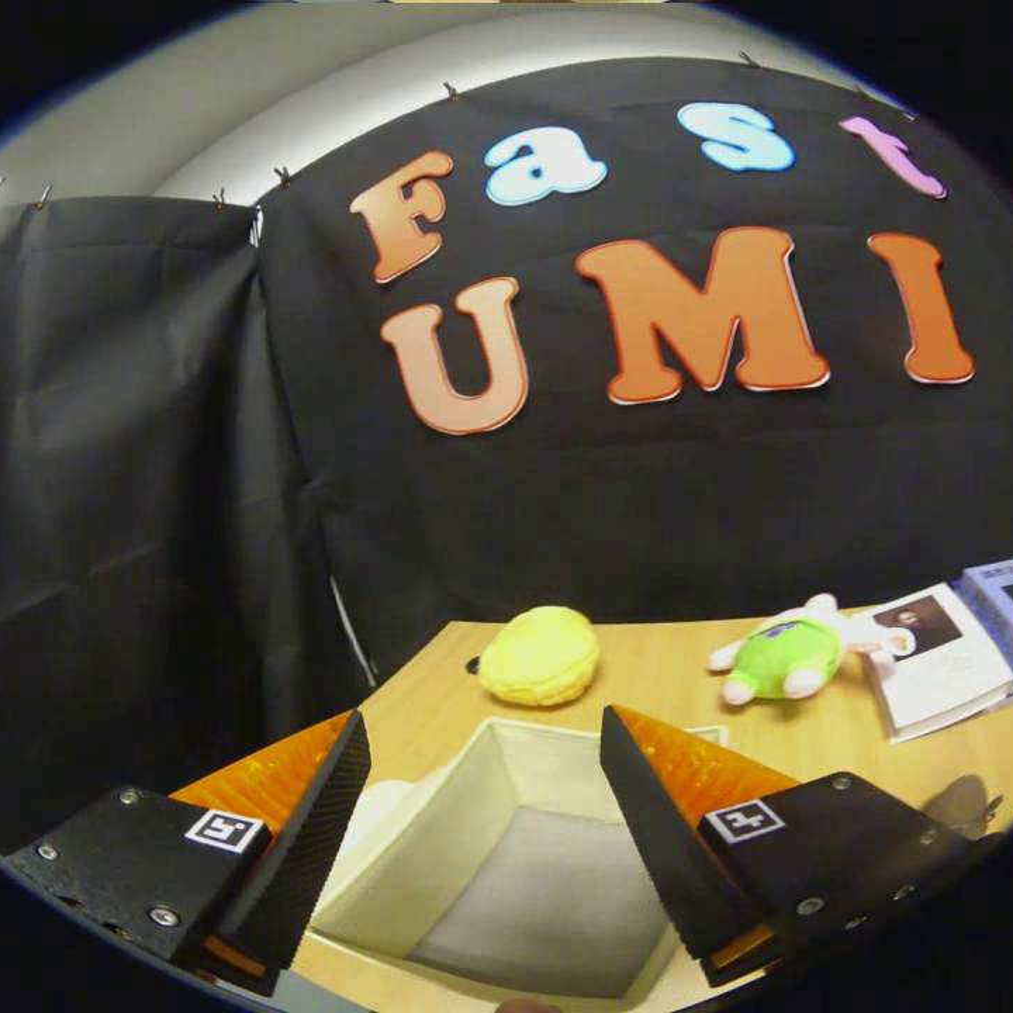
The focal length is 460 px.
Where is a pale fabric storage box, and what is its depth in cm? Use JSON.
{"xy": [415, 858], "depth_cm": 22.4}
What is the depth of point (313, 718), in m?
0.891
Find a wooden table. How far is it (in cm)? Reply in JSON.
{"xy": [667, 676], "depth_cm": 54.2}
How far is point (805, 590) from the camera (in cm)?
62.3
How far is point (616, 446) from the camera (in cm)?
70.7
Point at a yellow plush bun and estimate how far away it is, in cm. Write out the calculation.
Pixel: (538, 656)
Edge pixels: (480, 657), (600, 657)
Size in pixels = 600 - 480 = 120 px
True size ≈ 14.8 cm
Depth = focal length · true size / size in pixels = 460 · 14.8 / 120 = 56.7 cm
